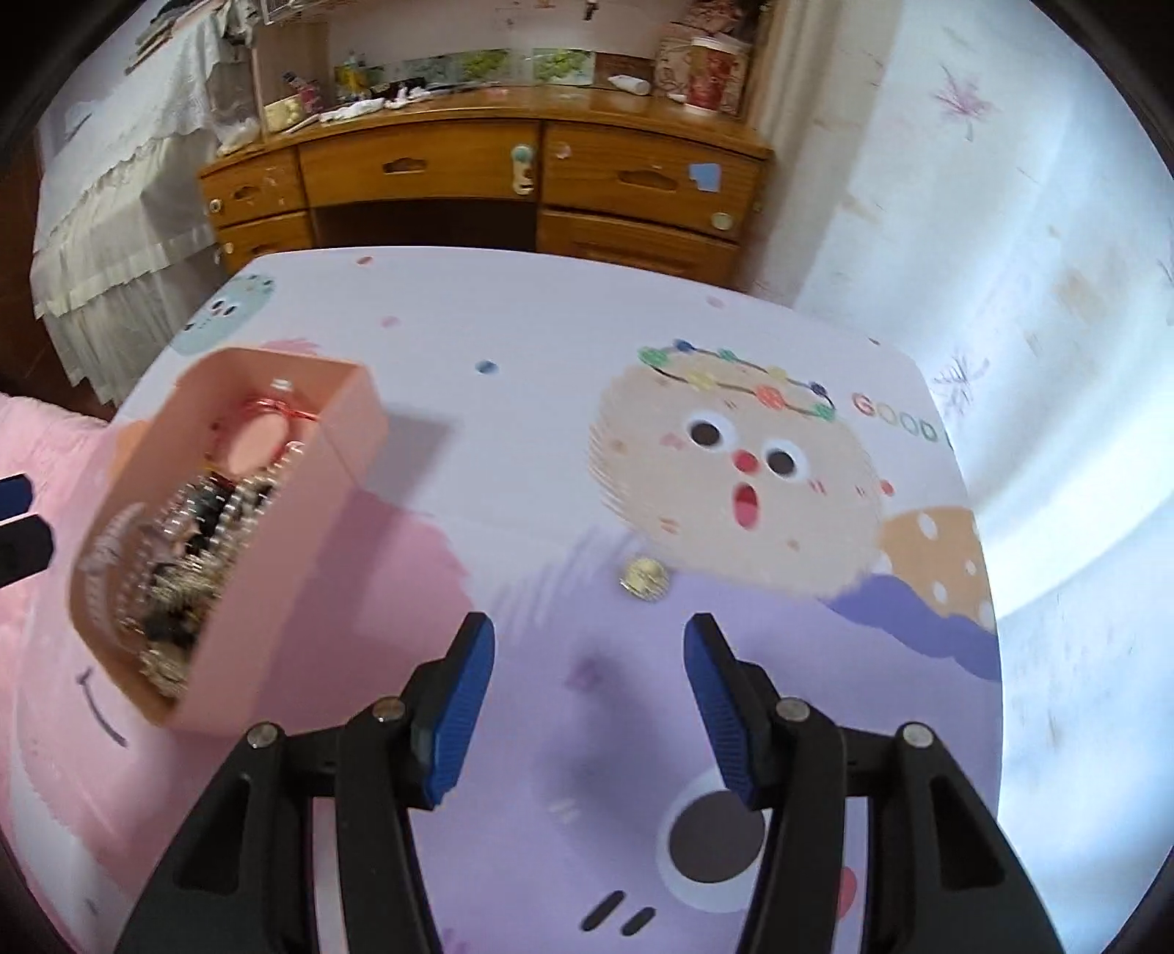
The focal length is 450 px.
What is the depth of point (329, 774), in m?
0.06
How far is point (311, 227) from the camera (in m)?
0.66
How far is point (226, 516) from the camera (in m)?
0.17
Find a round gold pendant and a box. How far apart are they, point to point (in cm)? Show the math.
Round gold pendant: at (646, 577), depth ≈ 18.8 cm
Box: at (242, 630), depth ≈ 12.9 cm
Gap in the image plane ≈ 15.7 cm
Depth gap = 18.8 - 12.9 = 5.9 cm
Straight-line distance = √(gap in the image plane² + depth gap²) = √(15.7² + 5.9²) = 16.8 cm
